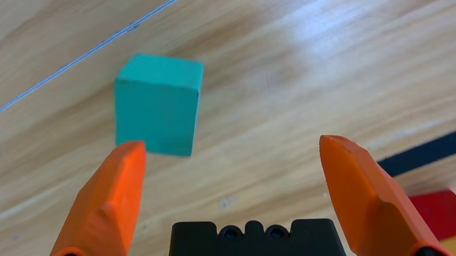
**How wide does the teal-green cube measure (centimeters)? Round it.**
4

**Could you estimate how far the teal-green cube is from the camera (centimeters)? Round it.**
14

